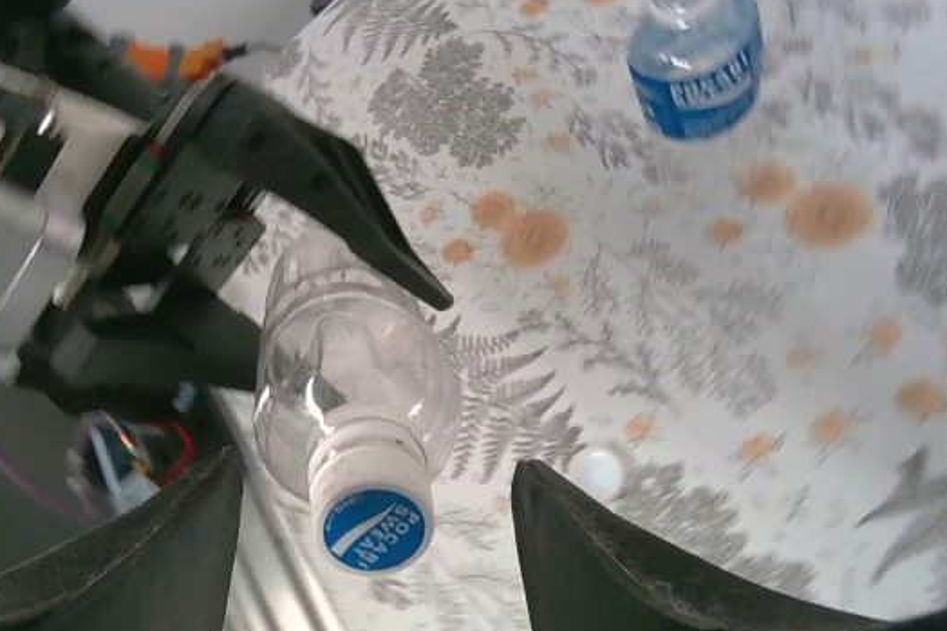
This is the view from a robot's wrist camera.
- Between the loose cap at (x=593, y=474) and the blue-printed cap at (x=375, y=530), which would min() with key set to pixel x return, the blue-printed cap at (x=375, y=530) or the loose cap at (x=593, y=474)?
= the blue-printed cap
- Going to the blue-printed cap at (x=375, y=530) after the loose cap at (x=593, y=474), would the gripper head right or left?
= left
- Considering only the blue-printed cap at (x=375, y=530) and the loose cap at (x=593, y=474), is the loose cap at (x=593, y=474) in the foreground or the background?
= the background
